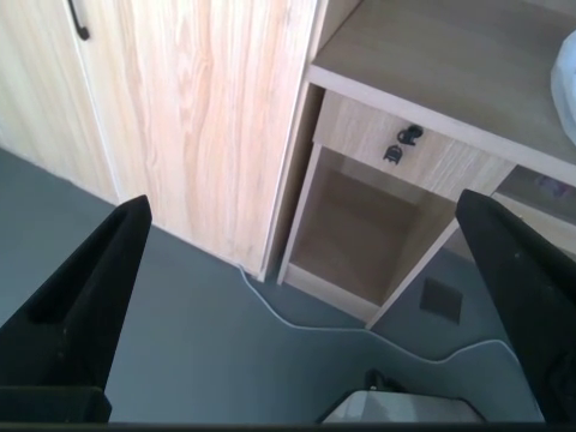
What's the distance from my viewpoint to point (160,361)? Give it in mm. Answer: Around 924 mm
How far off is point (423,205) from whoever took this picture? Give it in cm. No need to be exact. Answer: Around 106 cm
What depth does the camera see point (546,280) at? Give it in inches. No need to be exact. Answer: Around 4 in
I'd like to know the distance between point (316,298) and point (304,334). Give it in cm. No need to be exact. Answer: Around 11 cm
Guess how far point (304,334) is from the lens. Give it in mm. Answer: Around 1045 mm
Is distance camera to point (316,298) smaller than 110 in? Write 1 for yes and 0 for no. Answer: 1
